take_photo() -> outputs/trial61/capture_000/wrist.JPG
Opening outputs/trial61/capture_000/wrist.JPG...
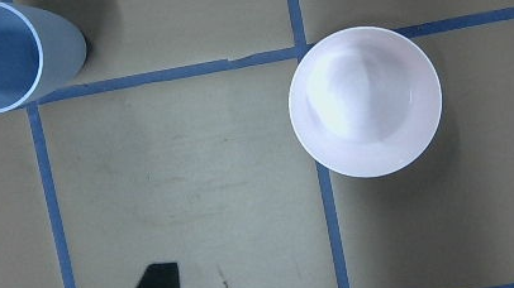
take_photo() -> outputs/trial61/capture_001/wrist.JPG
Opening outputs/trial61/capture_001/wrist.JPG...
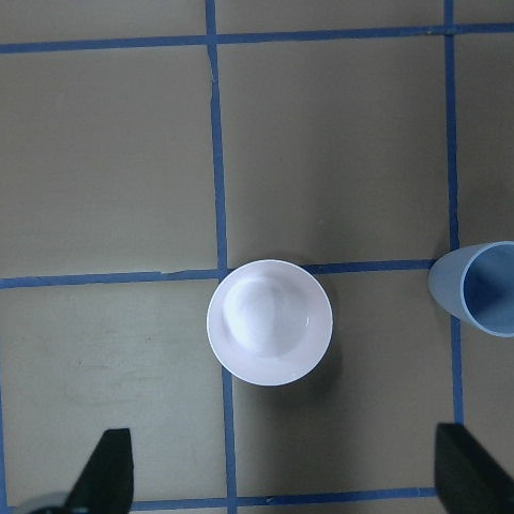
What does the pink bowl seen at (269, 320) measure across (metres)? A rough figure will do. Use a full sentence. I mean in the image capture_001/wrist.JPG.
To fit around the pink bowl seen at (269, 320), the fingers should spread 0.12 m.
